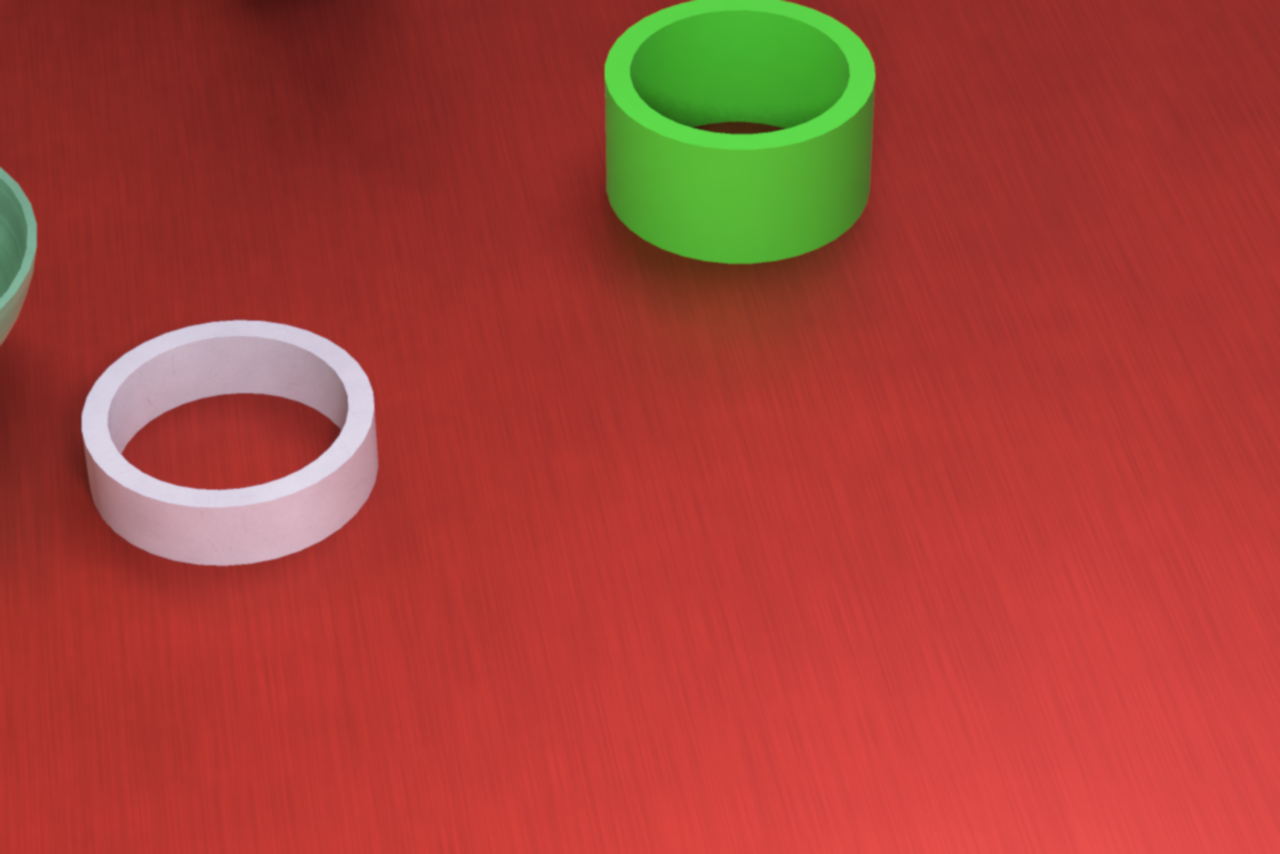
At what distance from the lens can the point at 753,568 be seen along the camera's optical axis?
106.3cm

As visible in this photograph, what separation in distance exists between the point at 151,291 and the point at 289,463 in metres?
0.105

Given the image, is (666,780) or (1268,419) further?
(1268,419)

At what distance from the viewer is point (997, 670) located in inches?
40.47

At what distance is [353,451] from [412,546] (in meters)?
0.035

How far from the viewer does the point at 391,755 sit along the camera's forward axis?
1.002 m

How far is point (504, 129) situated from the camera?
1243 mm

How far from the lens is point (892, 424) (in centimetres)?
111.5

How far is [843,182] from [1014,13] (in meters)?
0.157

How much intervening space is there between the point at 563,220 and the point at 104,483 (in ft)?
0.699

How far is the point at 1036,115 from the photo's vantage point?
1248 millimetres

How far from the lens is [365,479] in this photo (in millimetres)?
1083

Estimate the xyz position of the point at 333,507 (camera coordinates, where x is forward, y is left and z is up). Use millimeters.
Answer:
(1071, 96, -25)

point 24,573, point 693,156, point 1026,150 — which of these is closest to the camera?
point 24,573

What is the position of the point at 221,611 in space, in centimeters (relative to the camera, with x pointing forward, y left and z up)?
(104.9, 12.8, -5.6)

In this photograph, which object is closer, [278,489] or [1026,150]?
[278,489]

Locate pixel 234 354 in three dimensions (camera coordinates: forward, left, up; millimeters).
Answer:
(1119, 132, 24)

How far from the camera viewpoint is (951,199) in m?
1.209

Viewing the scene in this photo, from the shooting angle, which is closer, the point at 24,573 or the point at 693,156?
the point at 24,573

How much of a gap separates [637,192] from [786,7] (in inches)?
3.63

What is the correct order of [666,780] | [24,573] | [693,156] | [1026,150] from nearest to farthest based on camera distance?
[666,780] < [24,573] < [693,156] < [1026,150]

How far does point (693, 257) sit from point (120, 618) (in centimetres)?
25.2

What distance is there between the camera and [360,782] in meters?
0.994
